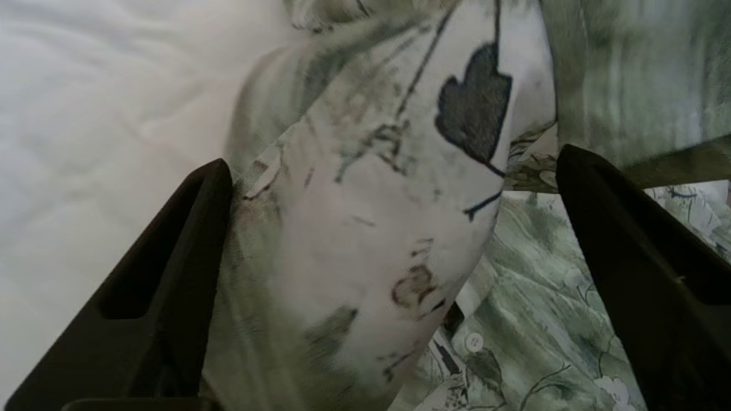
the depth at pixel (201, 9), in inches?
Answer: 14.2 in
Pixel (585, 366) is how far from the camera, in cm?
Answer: 34.7 cm
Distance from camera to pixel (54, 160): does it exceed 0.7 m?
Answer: no
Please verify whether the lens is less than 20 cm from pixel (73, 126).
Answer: no
